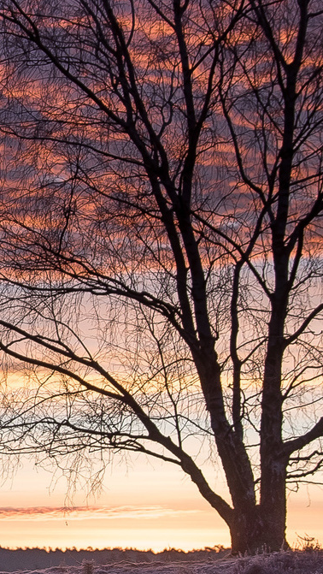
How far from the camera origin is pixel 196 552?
56.9 ft

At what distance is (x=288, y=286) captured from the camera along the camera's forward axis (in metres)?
12.1

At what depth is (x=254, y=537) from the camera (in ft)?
39.0

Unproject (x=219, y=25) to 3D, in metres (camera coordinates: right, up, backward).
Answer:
(0.75, 3.41, -12.20)

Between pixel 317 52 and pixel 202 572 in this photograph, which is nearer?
pixel 202 572

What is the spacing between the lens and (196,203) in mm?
12578

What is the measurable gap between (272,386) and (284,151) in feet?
9.91

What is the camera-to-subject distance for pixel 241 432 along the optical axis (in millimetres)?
12130

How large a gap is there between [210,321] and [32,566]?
451 inches

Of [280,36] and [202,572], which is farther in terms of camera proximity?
[280,36]

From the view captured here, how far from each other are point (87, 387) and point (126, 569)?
241 centimetres

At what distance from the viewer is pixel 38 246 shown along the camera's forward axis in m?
12.1

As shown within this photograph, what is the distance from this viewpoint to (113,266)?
12.3 metres

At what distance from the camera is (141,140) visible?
38.4ft

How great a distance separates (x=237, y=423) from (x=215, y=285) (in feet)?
6.13

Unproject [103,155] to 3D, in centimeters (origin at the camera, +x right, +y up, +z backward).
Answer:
(-74, 170, -1213)

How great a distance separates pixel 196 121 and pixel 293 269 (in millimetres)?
2303

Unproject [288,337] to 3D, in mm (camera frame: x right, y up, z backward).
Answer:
(1670, -663, -12217)

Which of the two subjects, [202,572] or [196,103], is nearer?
[202,572]

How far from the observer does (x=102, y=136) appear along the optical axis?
12178mm

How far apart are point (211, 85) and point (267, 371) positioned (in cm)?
379
